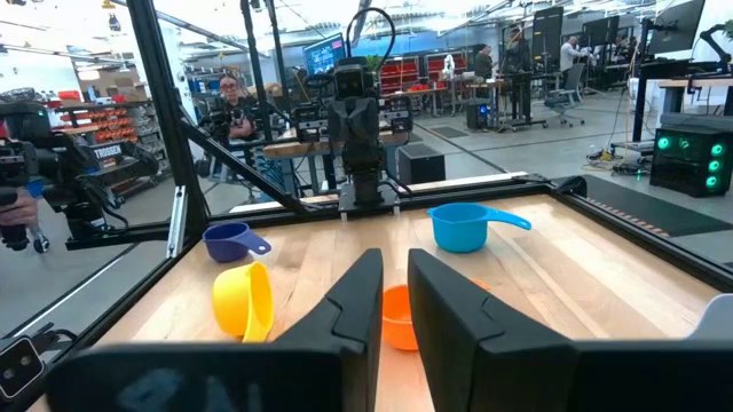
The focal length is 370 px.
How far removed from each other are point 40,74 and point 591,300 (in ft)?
18.282

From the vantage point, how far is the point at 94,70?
4.498m

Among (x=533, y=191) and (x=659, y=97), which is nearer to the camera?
(x=533, y=191)

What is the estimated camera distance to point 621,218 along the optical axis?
55.6cm

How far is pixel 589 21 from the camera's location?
5.069 metres

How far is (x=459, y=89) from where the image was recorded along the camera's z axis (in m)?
5.859

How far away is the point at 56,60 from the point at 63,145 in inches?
191.21

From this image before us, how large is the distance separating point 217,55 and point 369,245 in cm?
498.0

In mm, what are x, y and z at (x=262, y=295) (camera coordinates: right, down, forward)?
(-117, 104, 426)

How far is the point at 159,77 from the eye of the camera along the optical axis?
706 millimetres

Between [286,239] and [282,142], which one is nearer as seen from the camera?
[286,239]

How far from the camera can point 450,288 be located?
79mm

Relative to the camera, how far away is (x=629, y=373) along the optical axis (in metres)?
0.034

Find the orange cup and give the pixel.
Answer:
[400,315]

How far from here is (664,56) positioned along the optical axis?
11.683 ft

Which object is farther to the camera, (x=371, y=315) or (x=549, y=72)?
(x=549, y=72)

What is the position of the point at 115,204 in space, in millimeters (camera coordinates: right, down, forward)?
(-591, -5, 867)

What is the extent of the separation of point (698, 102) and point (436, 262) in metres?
4.358
